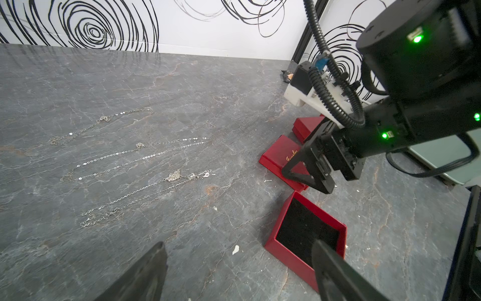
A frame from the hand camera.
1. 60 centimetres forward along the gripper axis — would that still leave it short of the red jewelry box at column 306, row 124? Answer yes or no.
No
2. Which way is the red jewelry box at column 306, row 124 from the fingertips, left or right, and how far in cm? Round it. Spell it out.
Right by fifteen centimetres
